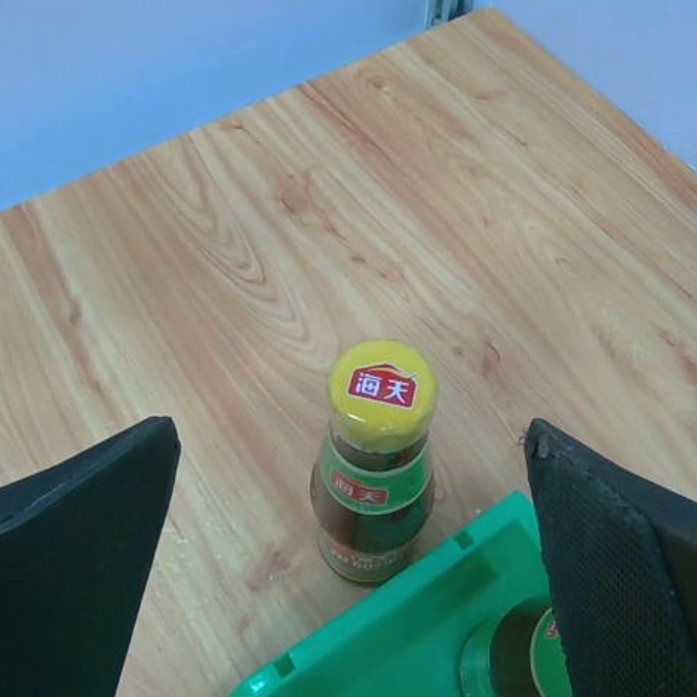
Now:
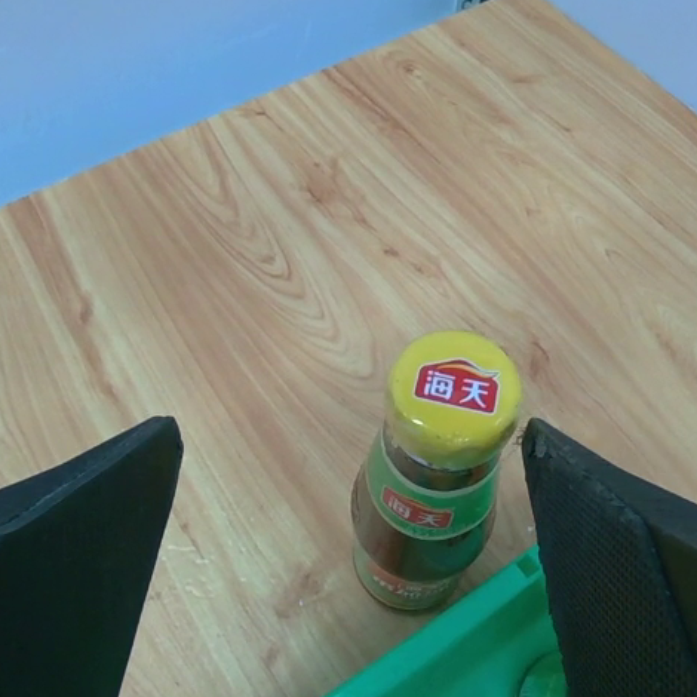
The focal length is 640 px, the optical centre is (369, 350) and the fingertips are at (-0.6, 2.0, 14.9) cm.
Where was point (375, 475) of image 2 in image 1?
[325, 460]
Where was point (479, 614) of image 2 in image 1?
[422, 580]
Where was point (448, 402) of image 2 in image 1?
[375, 398]
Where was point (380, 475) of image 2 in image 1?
[328, 460]
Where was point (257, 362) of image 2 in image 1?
[233, 361]
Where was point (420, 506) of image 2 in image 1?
[360, 485]
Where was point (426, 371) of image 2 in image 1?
[358, 373]
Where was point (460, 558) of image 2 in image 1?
[403, 532]
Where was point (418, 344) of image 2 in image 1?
[354, 350]
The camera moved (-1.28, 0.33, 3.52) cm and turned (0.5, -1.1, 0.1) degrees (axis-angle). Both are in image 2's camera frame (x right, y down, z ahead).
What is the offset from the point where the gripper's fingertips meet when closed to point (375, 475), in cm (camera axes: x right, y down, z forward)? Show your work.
Same point in image 1: (325, 460)
Lens distortion: small
Without the rotation = (325, 460) rotated by (-0.5, 1.1, -0.1) degrees = (337, 466)
Parallax in x = 337 - 375 = -38 px
Pixels from centre = 337 - 369 = -32 px
Depth = (focal length × move right - pixels from centre × move ahead) / parallax = (640 × (-1.28) - (-32) × 3.52) / (-38) = (-819.2 - (-112.64)) / (-38) = -706.56 / (-38) = 18.6 cm
Right of the camera = (x - centre x) × depth / focal length = (375 - 369) × 18.6 / 640 = 0.2 cm
Down from the camera = (y - centre y) × depth / focal length = (475 - 350) × 18.6 / 640 = 3.6 cm
From the fingertips = (right, down, depth) - fingertips = (0.2, 3.6, 18.6) - (-0.6, 2.0, 14.9) = (0.8, 1.6, 3.7) cm
Would closing now pinch that exact spot? no
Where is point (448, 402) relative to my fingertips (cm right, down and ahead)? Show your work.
Same point in image 1: (375, 398)
Lens distortion: small
Without the rotation = (375, 398) rotated by (-0.5, 1.1, -0.1) degrees = (387, 404)
Parallax in x = 387 - 448 = -61 px
Pixels from centre = 387 - 369 = 18 px
Depth = (focal length × move right - pixels from centre × move ahead) / parallax = (640 × (-1.28) - 18 × 3.52) / (-61) = (-819.2 - 63.36) / (-61) = -882.56 / (-61) = 14.5 cm
Right of the camera = (x - centre x) × depth / focal length = (448 - 369) × 14.5 / 640 = 1.8 cm
Down from the camera = (y - centre y) × depth / focal length = (402 - 350) × 14.5 / 640 = 1.2 cm
From the fingertips = (right, down, depth) - fingertips = (1.8, 1.2, 14.5) - (-0.6, 2.0, 14.9) = (2.4, -0.8, -0.4) cm
Would closing now pinch that exact spot? maybe
